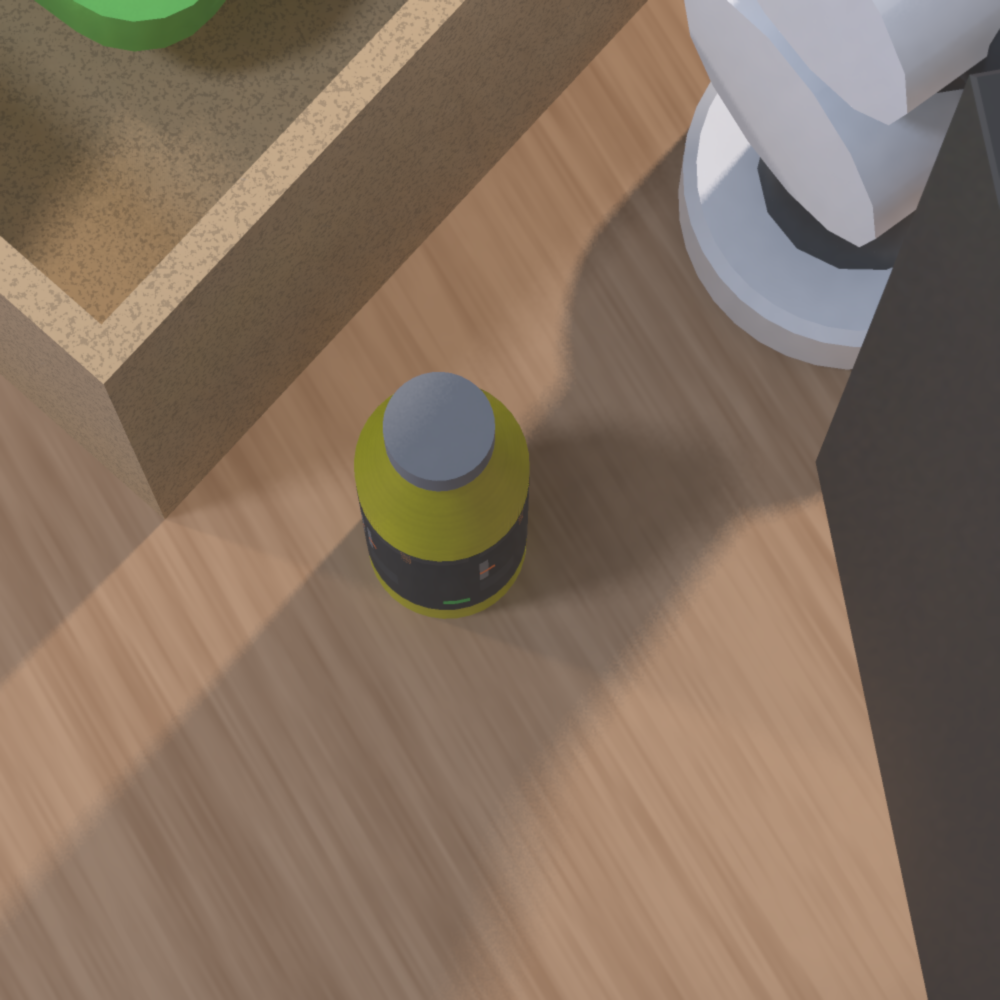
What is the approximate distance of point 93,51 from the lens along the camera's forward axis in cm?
109.7

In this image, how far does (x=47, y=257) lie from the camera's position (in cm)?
108.2

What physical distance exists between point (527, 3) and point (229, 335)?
5.02 inches

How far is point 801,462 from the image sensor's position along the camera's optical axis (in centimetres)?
107.1

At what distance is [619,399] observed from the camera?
3.529 ft

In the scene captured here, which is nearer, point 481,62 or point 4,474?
point 481,62

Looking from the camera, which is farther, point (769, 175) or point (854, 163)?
point (769, 175)

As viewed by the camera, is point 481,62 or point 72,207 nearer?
point 481,62

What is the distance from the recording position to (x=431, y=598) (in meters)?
1.029

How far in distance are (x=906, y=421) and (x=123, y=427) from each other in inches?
10.27

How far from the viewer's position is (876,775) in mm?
1050

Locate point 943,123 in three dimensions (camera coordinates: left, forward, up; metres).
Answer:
(-0.116, 0.896, 0.098)

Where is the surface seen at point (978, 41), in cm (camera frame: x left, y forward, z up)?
(-11.4, 81.9, 10.9)

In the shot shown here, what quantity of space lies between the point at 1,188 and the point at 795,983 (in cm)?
35.1

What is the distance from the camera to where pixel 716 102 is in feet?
3.477

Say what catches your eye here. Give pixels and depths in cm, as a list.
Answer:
- bottle (443, 495): 93.5 cm

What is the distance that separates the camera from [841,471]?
89.5 cm

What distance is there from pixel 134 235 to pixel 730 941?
289 millimetres
